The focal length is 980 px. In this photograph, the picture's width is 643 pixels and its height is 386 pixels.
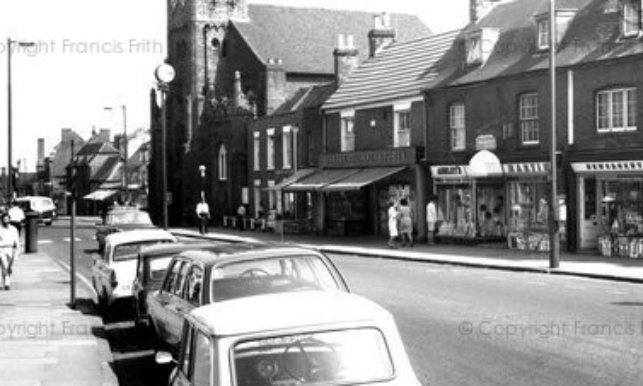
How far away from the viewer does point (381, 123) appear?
42306 millimetres

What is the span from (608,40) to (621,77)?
2.00m

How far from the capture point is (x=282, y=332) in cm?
643

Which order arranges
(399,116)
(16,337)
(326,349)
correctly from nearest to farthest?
(326,349), (16,337), (399,116)

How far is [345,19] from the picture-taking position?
2802 inches

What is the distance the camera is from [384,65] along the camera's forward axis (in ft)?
147

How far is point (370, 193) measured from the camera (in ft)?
144

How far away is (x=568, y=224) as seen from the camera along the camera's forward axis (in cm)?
3024

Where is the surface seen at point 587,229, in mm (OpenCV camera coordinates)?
(8157, 1124, 29900)

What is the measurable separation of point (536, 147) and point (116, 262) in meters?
17.8

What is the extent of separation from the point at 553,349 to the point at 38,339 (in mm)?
7829

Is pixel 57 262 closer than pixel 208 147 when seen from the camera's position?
Yes

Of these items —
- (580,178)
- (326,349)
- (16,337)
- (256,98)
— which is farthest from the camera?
(256,98)

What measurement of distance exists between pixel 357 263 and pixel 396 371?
72.4 ft

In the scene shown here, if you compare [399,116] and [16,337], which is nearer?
[16,337]

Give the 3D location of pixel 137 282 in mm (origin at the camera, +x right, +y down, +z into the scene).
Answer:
(-2910, 1414, 15556)

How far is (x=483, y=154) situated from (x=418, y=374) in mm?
23189

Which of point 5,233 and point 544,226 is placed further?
point 544,226

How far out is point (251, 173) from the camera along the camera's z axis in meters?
57.2

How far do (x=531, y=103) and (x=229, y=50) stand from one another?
39.7 metres

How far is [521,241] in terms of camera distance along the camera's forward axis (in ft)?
104

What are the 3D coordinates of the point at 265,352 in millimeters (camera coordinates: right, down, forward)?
(-368, 1043, 6429)

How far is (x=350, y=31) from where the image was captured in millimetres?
70106
